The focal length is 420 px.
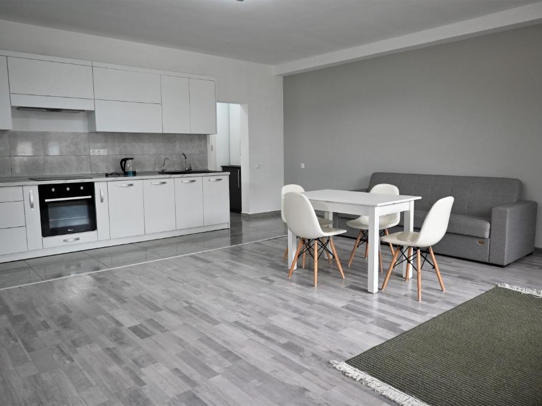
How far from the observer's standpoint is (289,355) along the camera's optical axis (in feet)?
8.46

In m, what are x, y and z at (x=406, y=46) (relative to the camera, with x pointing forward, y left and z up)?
(5.73, -1.85, 2.15)

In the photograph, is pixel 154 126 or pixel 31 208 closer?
pixel 31 208

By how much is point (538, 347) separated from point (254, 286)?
7.37ft

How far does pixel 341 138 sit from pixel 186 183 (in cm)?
273

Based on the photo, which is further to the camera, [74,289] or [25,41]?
[25,41]

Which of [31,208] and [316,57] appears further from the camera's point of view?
[316,57]

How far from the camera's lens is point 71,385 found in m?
2.29

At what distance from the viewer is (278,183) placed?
322 inches

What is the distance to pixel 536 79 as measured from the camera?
189 inches

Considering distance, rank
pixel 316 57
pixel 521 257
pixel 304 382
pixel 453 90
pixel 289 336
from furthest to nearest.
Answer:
1. pixel 316 57
2. pixel 453 90
3. pixel 521 257
4. pixel 289 336
5. pixel 304 382

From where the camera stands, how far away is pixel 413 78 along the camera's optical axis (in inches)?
235

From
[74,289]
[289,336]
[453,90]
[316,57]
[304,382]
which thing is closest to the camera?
[304,382]

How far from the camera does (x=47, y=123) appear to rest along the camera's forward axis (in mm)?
5446

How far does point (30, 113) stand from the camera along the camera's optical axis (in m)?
5.30

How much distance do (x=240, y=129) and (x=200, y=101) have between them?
145cm

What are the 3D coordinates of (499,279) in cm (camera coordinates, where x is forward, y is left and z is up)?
(402, -220, -73)

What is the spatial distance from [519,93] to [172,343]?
4744 mm

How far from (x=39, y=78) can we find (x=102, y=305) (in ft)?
10.1

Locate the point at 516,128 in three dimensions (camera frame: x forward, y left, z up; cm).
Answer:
(499, -293, 90)

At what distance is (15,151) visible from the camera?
5.26 metres

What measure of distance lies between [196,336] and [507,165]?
4.30 meters

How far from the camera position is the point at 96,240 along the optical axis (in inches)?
211
